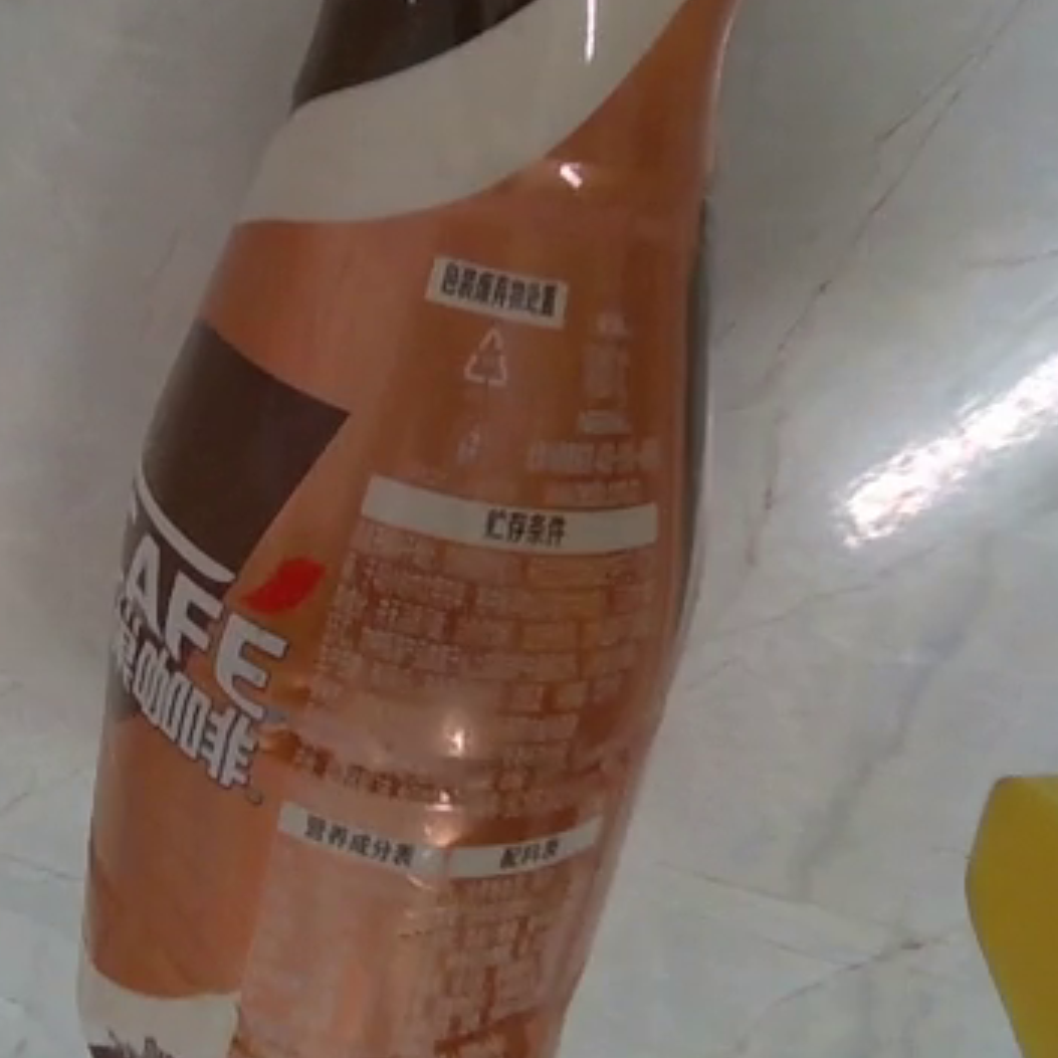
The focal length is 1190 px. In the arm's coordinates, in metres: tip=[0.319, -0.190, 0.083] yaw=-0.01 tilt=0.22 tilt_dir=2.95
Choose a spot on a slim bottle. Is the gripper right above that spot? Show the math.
Slim bottle: at (408, 565)
Where the gripper would land: (396, 779)
Error right in the image ≈ 0.000 m
Error up in the image ≈ 0.020 m
Image right, in the arm's axes = (cos(yaw), sin(yaw)) = (cos(-0.01), sin(-0.01)) = (1.000, -0.010)
Image up, in the arm's axes = (-sin(yaw), cos(yaw)) = (0.010, 1.000)
Move = error right × image right + error up × image up = 0.000 × (1.000, -0.010) + 0.020 × (0.010, 1.000) = (0.000, 0.020) m
Goal = tip + move = (0.319, -0.190) + (0.000, 0.020) = (0.319, -0.170) m
Distance to move = √(0.000² + 0.020²) = 0.02000 m
Lined up (within 0.02 m)? 0.02000 ≥ 0.02, so no
